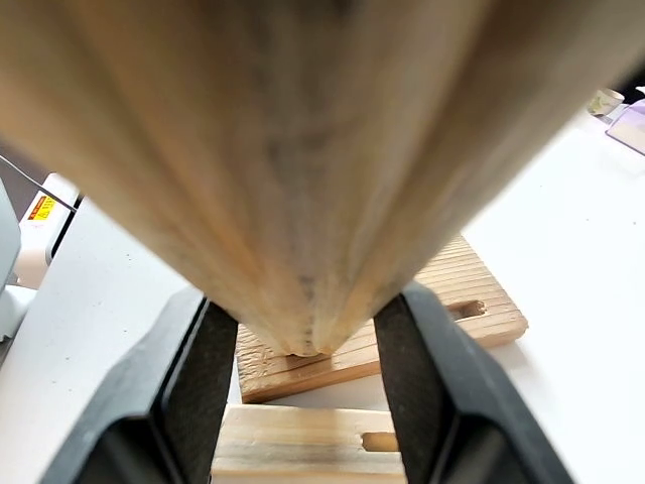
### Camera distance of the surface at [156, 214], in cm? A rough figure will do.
5 centimetres.

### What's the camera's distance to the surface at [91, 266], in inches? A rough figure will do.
10 inches.

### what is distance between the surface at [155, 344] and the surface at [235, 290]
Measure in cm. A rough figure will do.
2 centimetres.

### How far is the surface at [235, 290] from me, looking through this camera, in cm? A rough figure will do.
7 centimetres.

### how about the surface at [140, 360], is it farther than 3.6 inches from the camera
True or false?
False.

